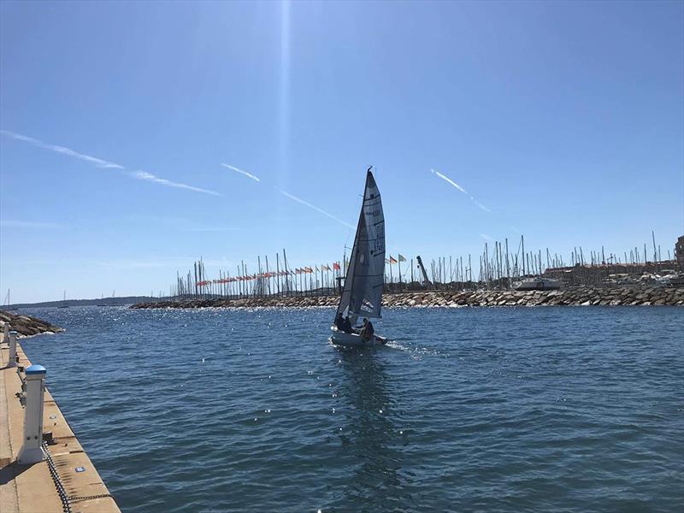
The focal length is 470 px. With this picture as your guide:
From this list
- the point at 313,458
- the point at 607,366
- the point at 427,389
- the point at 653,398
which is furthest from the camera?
the point at 607,366

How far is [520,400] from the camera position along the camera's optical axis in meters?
17.7

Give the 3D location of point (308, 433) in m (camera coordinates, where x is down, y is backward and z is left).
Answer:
(5.50, -14.65, 1.05)

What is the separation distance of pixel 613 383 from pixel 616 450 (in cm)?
917

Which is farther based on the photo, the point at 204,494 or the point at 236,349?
the point at 236,349

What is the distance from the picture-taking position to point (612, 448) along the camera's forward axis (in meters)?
12.3

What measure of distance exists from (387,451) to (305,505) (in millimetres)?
3894

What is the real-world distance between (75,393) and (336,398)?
472 inches

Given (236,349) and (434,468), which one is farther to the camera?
(236,349)

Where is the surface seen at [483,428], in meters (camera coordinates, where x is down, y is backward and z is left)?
(5.28, -14.41, -4.33)

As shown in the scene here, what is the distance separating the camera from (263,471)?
11414mm

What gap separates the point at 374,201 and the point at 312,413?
22505 mm

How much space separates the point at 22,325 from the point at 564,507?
227 feet

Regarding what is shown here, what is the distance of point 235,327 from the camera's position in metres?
71.5

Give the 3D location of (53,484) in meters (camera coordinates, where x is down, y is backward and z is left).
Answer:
(3.77, -7.79, 4.78)

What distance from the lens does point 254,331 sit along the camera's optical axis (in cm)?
6056

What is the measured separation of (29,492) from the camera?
7465mm

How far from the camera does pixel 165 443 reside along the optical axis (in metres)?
13.7

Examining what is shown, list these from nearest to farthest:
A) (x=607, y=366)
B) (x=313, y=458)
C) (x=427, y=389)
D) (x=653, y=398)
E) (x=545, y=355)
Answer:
(x=313, y=458) → (x=653, y=398) → (x=427, y=389) → (x=607, y=366) → (x=545, y=355)

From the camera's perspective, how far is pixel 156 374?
87.9ft

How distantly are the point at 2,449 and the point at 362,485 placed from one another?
7433 millimetres

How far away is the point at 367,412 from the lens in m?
17.2

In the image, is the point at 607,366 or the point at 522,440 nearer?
the point at 522,440
